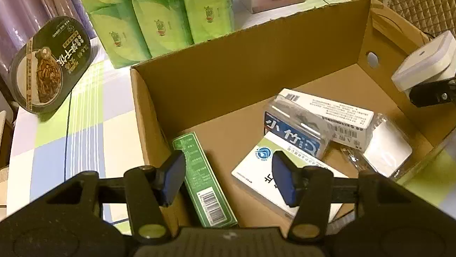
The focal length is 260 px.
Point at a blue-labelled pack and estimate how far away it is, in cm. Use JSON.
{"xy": [295, 129], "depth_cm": 27.9}
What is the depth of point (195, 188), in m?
0.238
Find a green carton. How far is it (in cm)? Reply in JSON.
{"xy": [205, 177], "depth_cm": 24.6}
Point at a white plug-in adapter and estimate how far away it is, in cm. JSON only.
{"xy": [427, 65], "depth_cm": 16.4}
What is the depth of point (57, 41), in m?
0.405
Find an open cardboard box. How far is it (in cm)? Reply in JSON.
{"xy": [252, 65], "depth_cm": 32.1}
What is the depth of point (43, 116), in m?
0.394
